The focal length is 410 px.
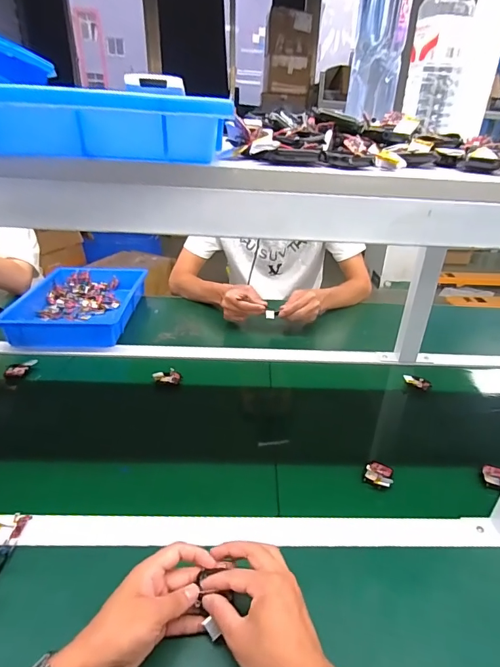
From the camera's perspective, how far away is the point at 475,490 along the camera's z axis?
0.638m

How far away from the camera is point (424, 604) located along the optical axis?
0.411 meters

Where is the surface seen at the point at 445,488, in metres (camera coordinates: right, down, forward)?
(0.334, 0.266, 0.667)

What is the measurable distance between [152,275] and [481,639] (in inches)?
99.33

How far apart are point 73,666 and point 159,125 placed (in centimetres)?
42.5

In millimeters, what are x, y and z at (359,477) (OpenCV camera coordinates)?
(159, 210, 575)

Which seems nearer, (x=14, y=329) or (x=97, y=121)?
(x=97, y=121)

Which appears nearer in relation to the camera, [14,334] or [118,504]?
[118,504]

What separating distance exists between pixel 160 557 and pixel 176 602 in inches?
1.71

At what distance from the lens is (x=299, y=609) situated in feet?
1.148

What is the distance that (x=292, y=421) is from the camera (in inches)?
45.54

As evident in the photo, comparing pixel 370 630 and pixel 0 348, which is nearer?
pixel 370 630

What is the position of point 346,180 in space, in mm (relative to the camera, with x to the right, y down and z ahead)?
(81, -127, 346)

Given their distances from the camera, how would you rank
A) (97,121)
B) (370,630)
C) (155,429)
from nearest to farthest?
1. (97,121)
2. (370,630)
3. (155,429)

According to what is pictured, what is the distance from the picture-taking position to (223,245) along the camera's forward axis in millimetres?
1174

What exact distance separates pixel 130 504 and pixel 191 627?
0.190 meters

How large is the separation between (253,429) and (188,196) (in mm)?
938

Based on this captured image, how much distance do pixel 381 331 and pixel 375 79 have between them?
2.260ft

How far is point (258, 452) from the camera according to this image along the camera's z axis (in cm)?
117.7

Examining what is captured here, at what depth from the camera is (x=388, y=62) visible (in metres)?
0.516

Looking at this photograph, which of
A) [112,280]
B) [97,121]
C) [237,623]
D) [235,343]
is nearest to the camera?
[97,121]

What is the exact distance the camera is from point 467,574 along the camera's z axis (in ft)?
1.414

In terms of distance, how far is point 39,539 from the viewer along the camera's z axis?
1.627 feet
